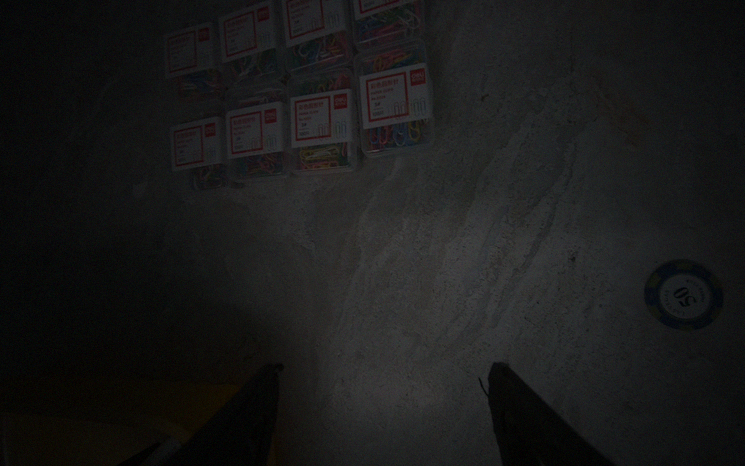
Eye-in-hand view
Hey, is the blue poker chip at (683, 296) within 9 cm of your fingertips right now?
no
